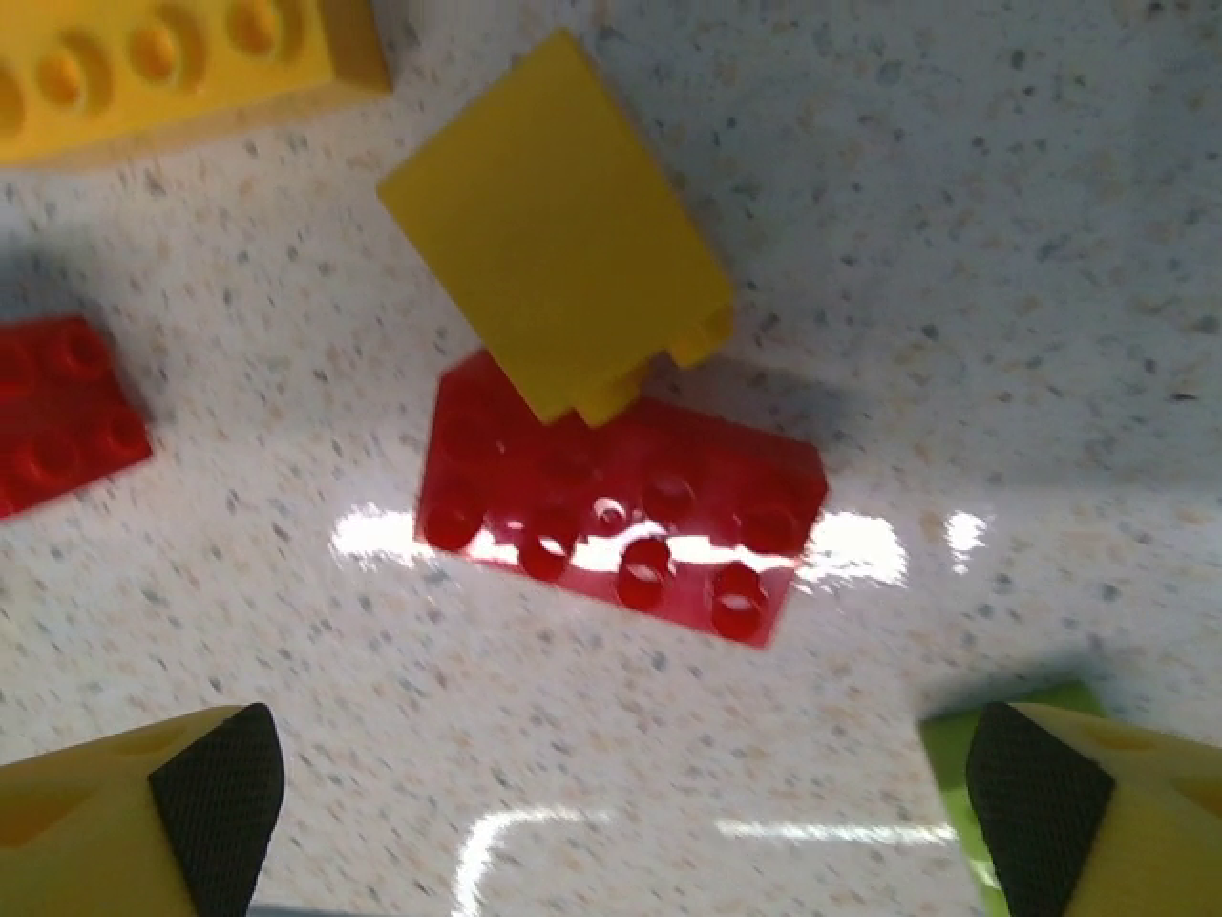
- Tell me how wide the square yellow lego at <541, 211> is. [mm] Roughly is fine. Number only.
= 31
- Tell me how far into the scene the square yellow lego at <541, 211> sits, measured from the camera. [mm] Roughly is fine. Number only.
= 94
